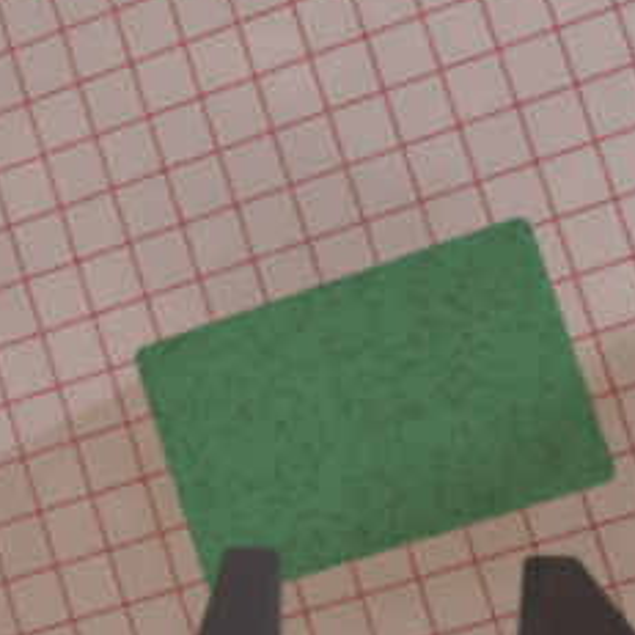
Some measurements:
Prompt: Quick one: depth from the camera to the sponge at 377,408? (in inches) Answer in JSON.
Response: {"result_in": 5.9}

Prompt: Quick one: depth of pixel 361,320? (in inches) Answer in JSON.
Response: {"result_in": 6.0}

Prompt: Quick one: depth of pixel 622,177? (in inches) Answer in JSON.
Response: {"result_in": 7.4}

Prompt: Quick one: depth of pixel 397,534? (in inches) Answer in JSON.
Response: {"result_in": 5.8}

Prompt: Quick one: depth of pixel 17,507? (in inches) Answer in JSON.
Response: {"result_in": 7.7}

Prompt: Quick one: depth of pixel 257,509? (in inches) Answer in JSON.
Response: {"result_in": 5.9}

